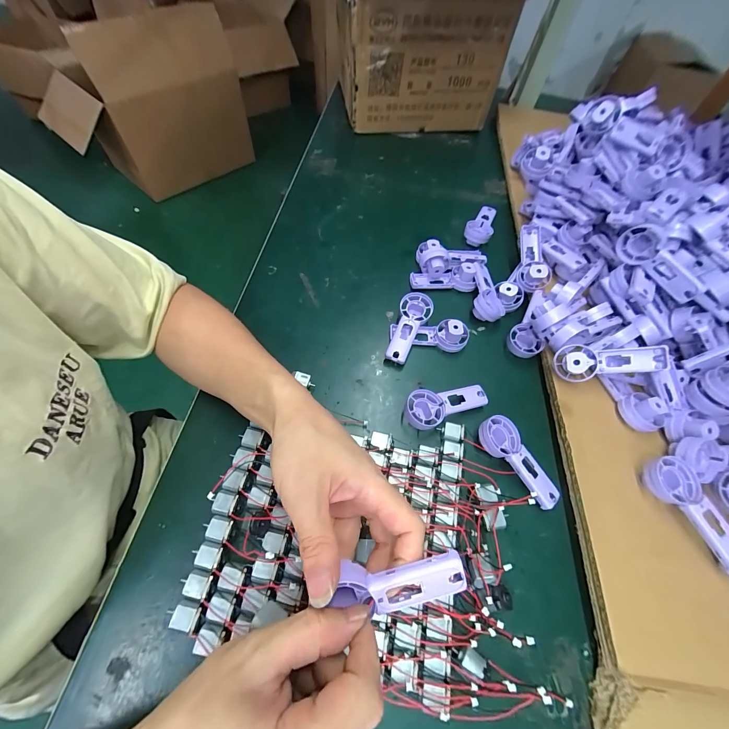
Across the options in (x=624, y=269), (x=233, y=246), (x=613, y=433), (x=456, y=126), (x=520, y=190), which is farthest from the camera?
(x=233, y=246)

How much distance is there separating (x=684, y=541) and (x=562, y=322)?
0.22 m

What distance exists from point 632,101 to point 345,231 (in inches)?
15.92

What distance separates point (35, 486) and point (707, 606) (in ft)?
1.66

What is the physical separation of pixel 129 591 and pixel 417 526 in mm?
242

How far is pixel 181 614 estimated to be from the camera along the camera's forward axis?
0.770ft

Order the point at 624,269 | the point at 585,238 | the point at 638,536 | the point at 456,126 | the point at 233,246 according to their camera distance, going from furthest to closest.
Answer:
the point at 233,246 → the point at 456,126 → the point at 585,238 → the point at 624,269 → the point at 638,536

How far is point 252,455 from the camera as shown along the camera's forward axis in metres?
0.29

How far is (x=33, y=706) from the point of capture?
316 mm

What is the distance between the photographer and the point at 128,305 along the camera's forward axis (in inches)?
10.85

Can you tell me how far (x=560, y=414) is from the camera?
1.056ft

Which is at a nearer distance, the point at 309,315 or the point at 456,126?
the point at 309,315

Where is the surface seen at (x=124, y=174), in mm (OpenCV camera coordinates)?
(-1296, -1028, 1686)

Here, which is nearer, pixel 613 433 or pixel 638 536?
pixel 638 536

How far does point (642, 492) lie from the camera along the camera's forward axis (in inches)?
11.27

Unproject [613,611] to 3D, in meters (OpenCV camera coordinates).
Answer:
(0.192, 0.190, 0.240)

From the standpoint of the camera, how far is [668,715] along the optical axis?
22.5 centimetres

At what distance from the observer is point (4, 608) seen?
0.756 ft

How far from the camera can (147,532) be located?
10.64 inches

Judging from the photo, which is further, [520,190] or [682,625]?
[520,190]

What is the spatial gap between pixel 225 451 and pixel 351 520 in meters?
0.15

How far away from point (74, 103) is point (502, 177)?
1.75 m

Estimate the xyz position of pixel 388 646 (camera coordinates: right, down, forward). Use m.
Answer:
(0.018, 0.211, 0.233)
